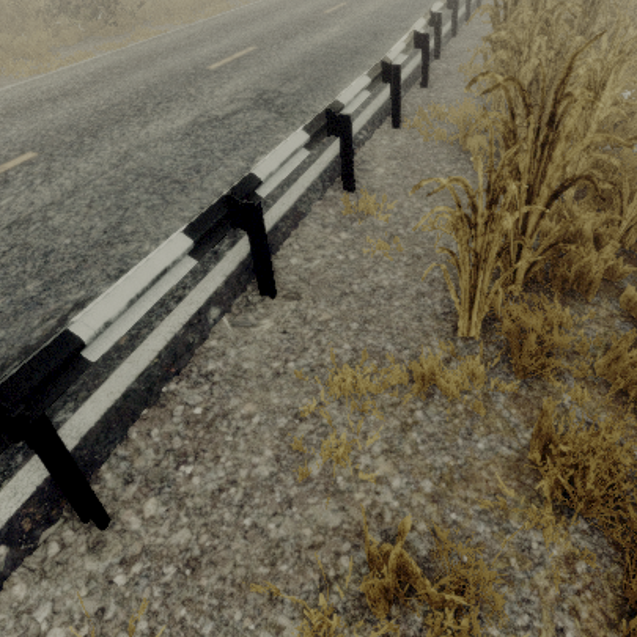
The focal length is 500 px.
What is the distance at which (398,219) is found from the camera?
5.15 meters

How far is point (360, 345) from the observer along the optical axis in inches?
152

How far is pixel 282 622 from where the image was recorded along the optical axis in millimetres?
2589

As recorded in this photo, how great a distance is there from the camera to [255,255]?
408cm

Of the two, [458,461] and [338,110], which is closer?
[458,461]

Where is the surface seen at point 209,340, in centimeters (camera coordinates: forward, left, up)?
(400, 81, -14)

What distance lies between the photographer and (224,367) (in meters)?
3.80

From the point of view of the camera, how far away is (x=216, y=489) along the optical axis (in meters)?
3.13

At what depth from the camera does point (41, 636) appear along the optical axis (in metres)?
2.68

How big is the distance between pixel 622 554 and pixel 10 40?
16.4m

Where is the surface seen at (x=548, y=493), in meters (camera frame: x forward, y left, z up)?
(2.58, -1.17, -0.86)

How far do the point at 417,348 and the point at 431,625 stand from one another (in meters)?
1.81

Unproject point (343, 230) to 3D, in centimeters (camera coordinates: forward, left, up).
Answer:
(506, -27, 92)

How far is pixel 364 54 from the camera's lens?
31.6ft

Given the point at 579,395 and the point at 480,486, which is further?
the point at 579,395

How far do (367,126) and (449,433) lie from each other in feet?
16.5

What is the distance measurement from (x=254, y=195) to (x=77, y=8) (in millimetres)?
14443

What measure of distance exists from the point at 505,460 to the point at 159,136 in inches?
235

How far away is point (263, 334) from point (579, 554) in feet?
8.20

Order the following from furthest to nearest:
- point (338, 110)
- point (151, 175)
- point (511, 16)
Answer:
point (511, 16)
point (151, 175)
point (338, 110)

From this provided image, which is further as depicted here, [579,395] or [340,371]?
[340,371]

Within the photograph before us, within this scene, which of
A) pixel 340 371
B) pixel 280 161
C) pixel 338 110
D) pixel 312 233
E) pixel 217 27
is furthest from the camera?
pixel 217 27

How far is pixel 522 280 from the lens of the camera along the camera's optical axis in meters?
3.97
